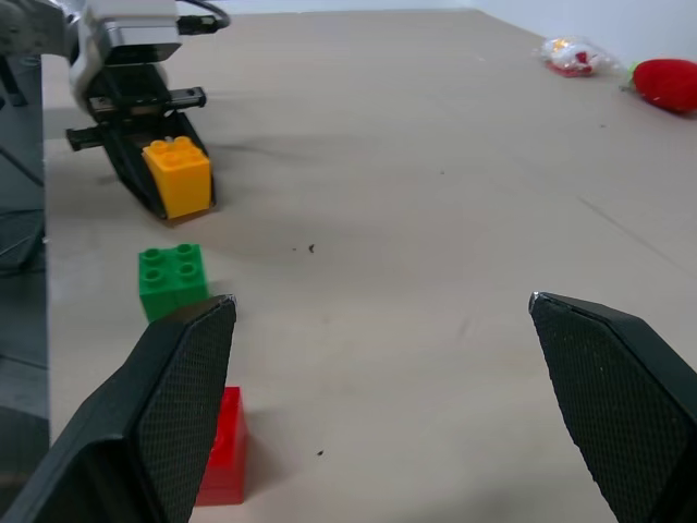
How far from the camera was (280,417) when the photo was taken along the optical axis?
0.192 meters

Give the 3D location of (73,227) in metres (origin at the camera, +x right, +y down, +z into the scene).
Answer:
(-0.178, -0.023, 0.279)

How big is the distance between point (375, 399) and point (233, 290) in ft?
0.342

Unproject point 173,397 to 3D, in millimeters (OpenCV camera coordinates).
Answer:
(-26, 21, 64)

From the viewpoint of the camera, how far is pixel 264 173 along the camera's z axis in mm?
342

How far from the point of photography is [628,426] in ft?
0.220

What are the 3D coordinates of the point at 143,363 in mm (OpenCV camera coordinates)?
(-30, 16, 65)

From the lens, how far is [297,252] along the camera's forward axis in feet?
0.909

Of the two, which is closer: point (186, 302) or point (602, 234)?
point (186, 302)

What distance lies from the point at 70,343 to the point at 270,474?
0.413 ft

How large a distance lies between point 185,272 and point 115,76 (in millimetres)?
165

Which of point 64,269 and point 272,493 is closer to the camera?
point 272,493

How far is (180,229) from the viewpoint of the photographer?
28.5 centimetres

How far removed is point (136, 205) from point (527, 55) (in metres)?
0.641

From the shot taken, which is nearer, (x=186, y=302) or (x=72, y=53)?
(x=186, y=302)

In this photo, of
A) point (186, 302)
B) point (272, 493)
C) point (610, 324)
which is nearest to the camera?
point (610, 324)

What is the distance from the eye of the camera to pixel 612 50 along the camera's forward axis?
624 mm

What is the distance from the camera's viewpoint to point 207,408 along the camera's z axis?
0.078 metres

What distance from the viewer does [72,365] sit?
8.17 inches

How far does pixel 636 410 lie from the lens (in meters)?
0.066

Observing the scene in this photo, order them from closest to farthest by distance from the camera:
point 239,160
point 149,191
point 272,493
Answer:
point 272,493, point 149,191, point 239,160

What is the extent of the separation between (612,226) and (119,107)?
0.371 m

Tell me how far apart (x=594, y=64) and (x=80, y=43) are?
0.635m
